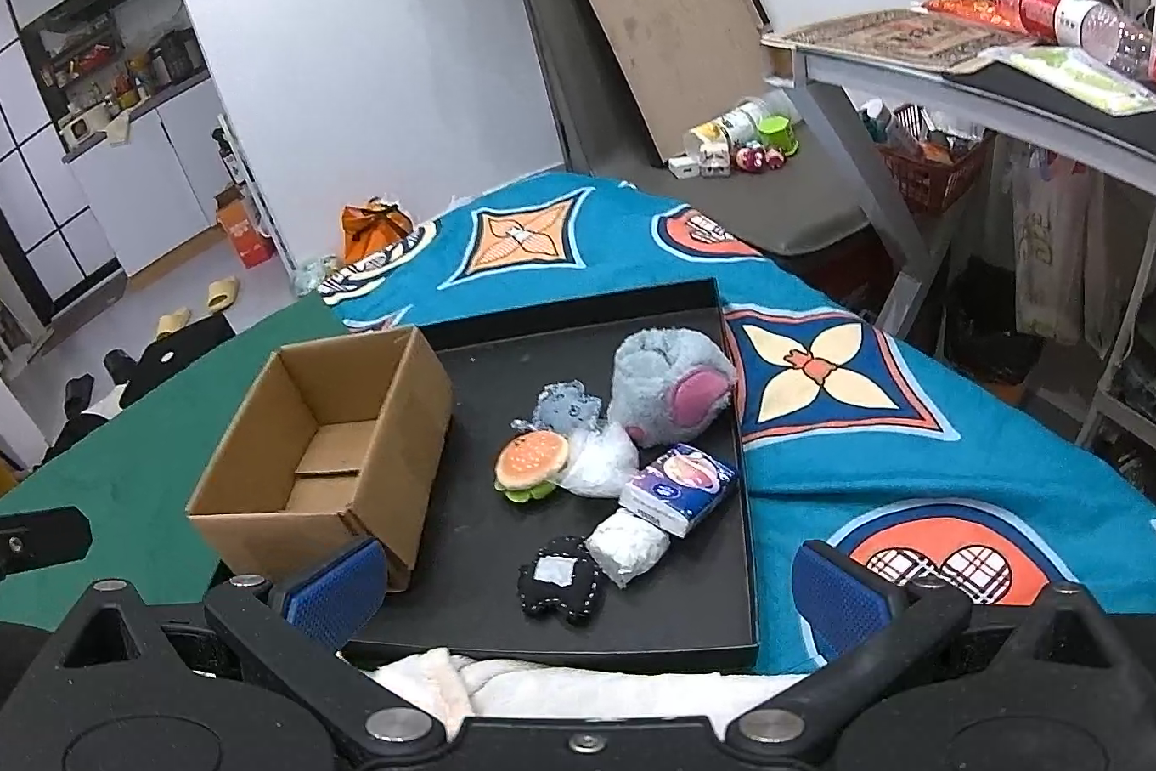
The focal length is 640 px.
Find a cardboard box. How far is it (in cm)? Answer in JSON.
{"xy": [330, 448], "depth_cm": 54.9}
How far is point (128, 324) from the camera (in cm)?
213.2
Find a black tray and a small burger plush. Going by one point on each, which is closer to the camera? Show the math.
Black tray: at (689, 614), depth ≈ 37.4 cm
Small burger plush: at (524, 467), depth ≈ 45.5 cm
Depths: 37.4 < 45.5
Closer: black tray
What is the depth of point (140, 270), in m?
2.370
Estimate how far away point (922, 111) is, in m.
0.733
